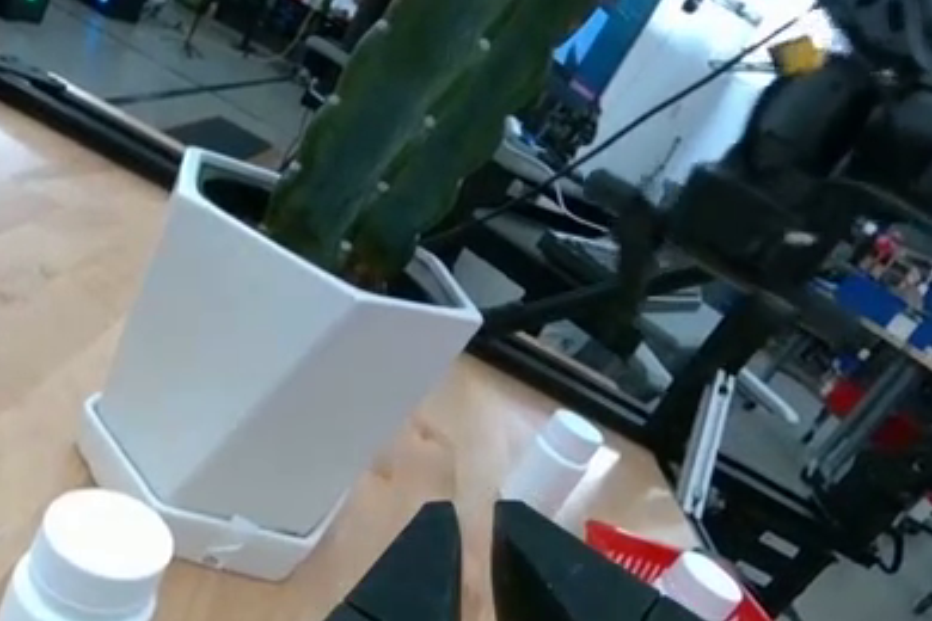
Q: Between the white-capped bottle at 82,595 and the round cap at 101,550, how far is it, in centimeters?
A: The distance is about 1.2 cm.
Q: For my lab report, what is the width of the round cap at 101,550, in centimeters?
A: It's about 3.3 cm across.
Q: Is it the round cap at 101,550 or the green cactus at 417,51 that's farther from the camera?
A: That's the green cactus.
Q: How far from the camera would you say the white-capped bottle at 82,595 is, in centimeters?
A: I'd say 20.3 cm.
